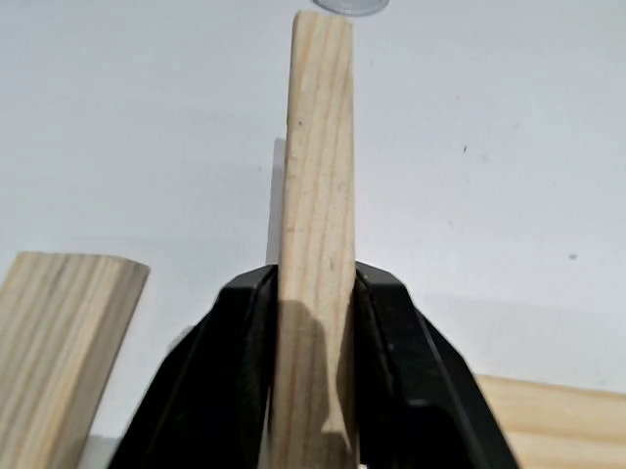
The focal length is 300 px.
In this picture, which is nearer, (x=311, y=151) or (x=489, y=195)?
(x=311, y=151)

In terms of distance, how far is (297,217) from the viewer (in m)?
0.089

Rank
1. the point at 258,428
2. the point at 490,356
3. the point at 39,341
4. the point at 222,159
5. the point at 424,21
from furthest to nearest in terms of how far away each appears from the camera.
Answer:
1. the point at 424,21
2. the point at 222,159
3. the point at 490,356
4. the point at 39,341
5. the point at 258,428

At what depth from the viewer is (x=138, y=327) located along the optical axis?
4.39 inches

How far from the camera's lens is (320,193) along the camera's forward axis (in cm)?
9.2

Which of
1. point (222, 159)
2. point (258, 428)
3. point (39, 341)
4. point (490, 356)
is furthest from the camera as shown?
point (222, 159)

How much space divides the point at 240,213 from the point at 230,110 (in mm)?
58

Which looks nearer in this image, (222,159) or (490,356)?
(490,356)

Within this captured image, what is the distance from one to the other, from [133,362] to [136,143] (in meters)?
0.098

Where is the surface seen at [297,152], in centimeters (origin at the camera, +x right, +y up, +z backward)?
(-0.5, 3.2, -9.7)

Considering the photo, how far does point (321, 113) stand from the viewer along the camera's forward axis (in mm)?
102

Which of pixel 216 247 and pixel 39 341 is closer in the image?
pixel 39 341

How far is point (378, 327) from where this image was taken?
0.208ft

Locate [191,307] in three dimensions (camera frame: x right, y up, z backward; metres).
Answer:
(-0.048, -0.022, -0.116)

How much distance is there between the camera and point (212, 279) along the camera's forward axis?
12.0 centimetres

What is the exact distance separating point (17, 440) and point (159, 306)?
52 mm

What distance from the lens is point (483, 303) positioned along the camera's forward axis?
12.6cm

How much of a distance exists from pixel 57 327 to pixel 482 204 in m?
0.173

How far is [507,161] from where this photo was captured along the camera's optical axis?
0.504 ft

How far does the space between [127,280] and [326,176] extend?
0.077 metres

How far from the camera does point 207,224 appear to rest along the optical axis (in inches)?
5.05

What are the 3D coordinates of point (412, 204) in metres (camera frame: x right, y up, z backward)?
(0.047, 0.022, -0.140)

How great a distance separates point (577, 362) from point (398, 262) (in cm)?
8.2
